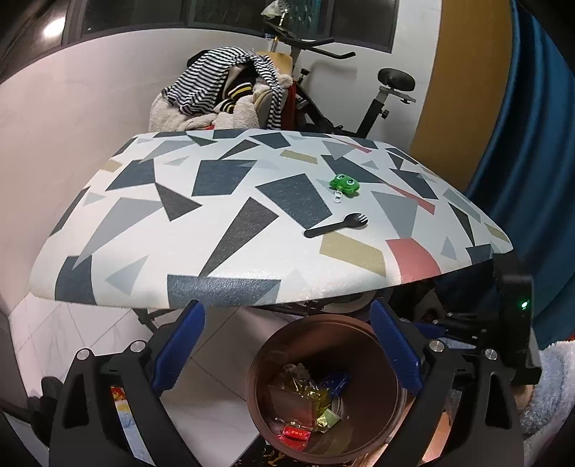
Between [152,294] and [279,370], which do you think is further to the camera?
[279,370]

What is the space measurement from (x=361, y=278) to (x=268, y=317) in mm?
540

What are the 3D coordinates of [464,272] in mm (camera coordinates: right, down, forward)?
(672, 129, 623)

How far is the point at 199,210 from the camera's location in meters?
0.29

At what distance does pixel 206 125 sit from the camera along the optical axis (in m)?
0.79

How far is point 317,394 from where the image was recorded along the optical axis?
35.8 centimetres

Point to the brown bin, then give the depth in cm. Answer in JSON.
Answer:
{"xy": [325, 392], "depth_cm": 36.4}

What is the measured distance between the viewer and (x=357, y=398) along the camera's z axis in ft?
1.24

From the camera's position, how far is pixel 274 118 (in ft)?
2.67

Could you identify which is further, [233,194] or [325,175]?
[325,175]

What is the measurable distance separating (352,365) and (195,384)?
0.45m

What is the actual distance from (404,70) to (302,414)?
5.334 ft

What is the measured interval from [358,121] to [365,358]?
1.38 meters

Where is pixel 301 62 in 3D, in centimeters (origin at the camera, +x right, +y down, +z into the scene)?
(11.4, -126.1, 121.2)

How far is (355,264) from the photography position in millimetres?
252

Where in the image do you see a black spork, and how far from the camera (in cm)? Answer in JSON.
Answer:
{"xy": [336, 226], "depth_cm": 29.9}

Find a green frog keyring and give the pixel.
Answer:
[344, 183]

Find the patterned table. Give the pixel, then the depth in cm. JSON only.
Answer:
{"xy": [216, 223], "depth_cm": 27.7}

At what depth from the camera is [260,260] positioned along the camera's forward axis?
24.1cm

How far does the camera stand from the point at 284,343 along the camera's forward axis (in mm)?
361

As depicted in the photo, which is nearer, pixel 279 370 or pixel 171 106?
pixel 279 370
